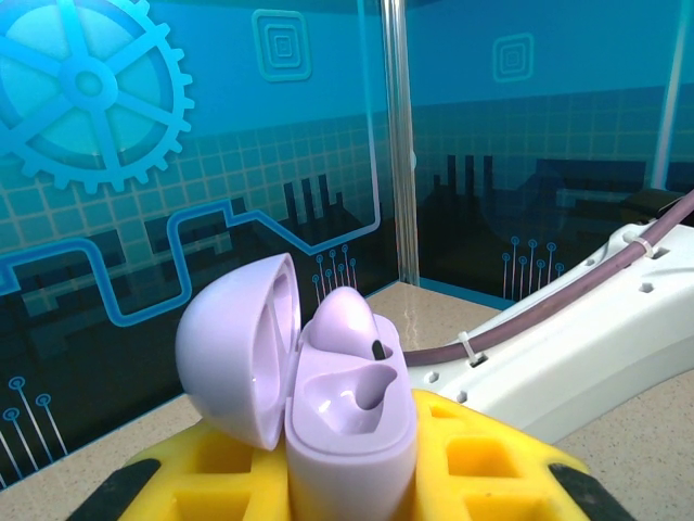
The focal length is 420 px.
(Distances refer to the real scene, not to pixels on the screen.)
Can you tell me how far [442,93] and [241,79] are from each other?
1.353 feet

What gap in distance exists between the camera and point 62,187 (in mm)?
562

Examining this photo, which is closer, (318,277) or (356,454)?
(356,454)

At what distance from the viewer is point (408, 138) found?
953 mm

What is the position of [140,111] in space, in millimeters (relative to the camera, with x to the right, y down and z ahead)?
(-301, -216, 611)

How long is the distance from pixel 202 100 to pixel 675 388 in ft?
2.705

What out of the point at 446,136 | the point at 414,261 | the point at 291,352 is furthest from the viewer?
the point at 414,261

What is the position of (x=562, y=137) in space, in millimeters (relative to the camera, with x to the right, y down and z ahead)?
(376, -214, 731)

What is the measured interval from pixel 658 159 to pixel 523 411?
0.652 metres

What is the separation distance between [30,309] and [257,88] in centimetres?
48.4

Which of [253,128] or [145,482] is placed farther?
[253,128]

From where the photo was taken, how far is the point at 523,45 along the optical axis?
73.0 centimetres

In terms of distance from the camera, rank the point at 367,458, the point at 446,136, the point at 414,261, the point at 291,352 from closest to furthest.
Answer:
the point at 367,458 → the point at 291,352 → the point at 446,136 → the point at 414,261

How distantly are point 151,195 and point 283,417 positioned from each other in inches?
25.82

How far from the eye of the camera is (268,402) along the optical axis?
2.45 inches

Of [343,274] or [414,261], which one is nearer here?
[343,274]

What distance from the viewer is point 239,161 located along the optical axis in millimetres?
731

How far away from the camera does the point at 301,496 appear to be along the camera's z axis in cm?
5.8

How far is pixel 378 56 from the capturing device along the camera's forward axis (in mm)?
898

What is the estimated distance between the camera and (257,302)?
0.062m

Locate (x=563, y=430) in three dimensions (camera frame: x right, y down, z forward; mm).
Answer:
(96, 76, 186)

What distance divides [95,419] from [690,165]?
972 mm

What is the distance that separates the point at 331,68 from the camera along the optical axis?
0.826 m
